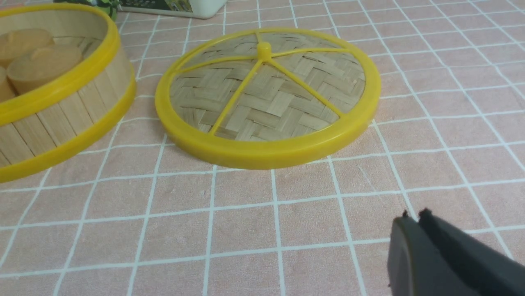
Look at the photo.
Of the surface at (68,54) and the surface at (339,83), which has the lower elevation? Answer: the surface at (339,83)
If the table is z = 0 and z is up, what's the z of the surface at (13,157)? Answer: ~2.1 centimeters
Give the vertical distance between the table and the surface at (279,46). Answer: ~3.3 centimeters
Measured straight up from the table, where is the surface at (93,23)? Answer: ~4.7 centimeters
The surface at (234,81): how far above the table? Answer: ~3.1 centimeters
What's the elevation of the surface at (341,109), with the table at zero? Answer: ~2.0 centimeters
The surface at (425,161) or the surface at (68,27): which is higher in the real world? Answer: the surface at (68,27)
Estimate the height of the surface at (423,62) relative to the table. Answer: ~0.0 centimeters
